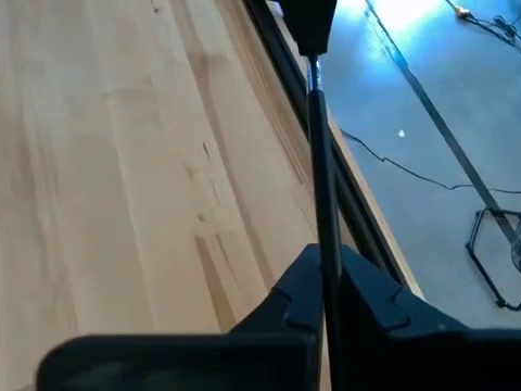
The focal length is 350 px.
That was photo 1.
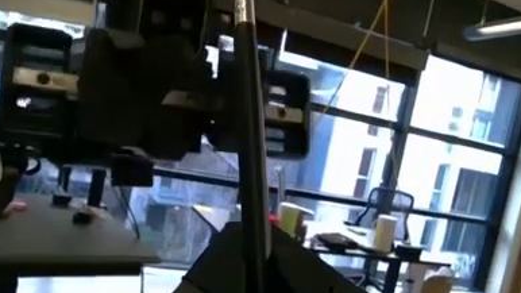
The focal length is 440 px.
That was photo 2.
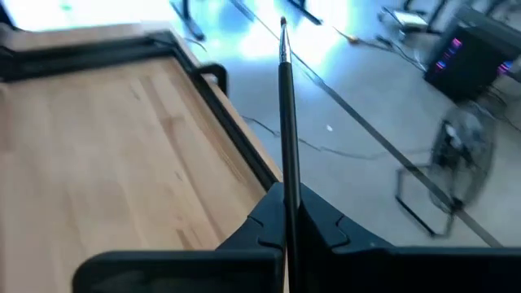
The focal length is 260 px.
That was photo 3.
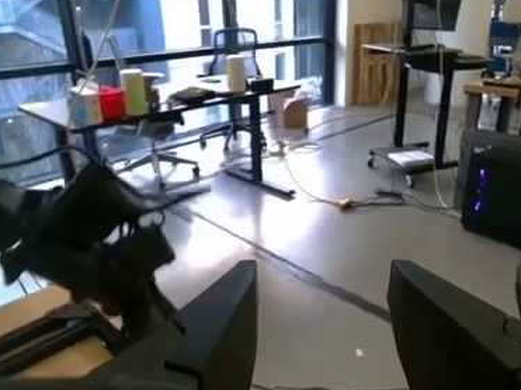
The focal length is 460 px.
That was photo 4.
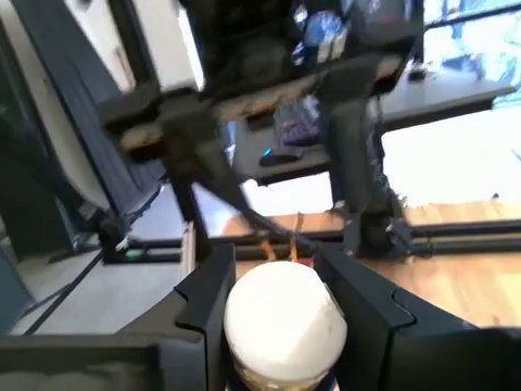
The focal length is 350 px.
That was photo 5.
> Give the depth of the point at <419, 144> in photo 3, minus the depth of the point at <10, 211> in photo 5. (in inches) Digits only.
-33.9
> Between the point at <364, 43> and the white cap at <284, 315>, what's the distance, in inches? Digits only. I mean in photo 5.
6.7
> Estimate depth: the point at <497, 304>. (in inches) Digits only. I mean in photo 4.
80.0
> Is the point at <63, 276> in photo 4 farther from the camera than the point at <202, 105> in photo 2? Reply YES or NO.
YES
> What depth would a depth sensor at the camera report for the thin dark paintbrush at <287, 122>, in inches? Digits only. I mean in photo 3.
4.1
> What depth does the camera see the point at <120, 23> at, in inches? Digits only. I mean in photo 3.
25.7
